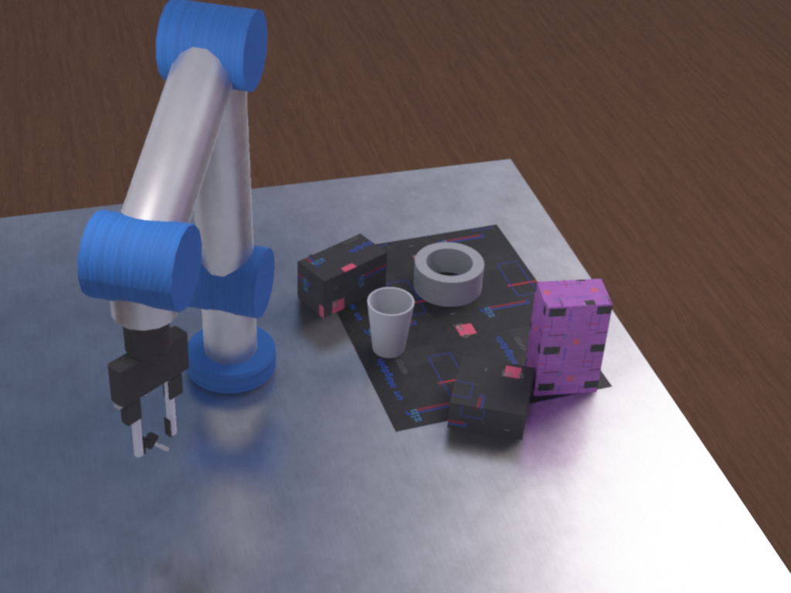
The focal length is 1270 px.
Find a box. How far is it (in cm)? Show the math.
Position in the image: (568, 336)
Edges: (560, 393), (576, 279)
Apparent span = sqrt((576 - 560)^2 + (393 - 279)^2) = 115 px
True span ≈ 17.6 cm
Distance from the camera = focal length * true span / apparent span = 1270 * 17.6 / 115 = 194.4 cm
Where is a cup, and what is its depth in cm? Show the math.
Position in the image: (389, 320)
Edges: (390, 287), (390, 357)
Apparent span = 357 - 287 = 70 px
True span ≈ 10.5 cm
Distance from the camera = focal length * true span / apparent span = 1270 * 10.5 / 70 = 190.5 cm
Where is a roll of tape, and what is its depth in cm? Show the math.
Position in the image: (448, 285)
Edges: (414, 272), (482, 276)
Apparent span = sqrt((482 - 414)^2 + (276 - 272)^2) = 68 px
True span ≈ 10.8 cm
Distance from the camera = focal length * true span / apparent span = 1270 * 10.8 / 68 = 201.7 cm
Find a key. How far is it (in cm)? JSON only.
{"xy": [152, 442], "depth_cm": 159.0}
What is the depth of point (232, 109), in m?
1.59
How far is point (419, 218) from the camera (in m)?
2.23
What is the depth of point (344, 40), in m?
4.36
